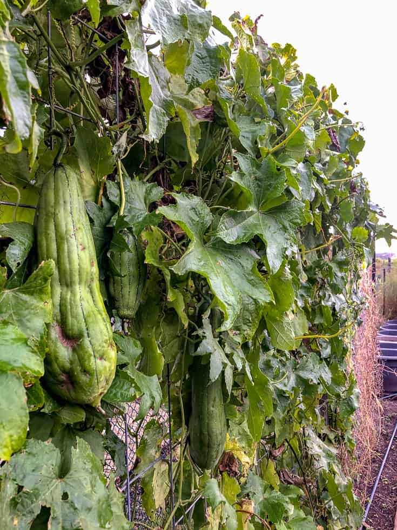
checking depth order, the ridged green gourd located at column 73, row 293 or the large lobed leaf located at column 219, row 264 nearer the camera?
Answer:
the ridged green gourd
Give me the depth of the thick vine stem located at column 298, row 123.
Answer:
121.3 centimeters
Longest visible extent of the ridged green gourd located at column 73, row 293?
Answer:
32.6 centimeters
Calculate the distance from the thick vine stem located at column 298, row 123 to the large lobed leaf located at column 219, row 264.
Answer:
37.6 centimeters
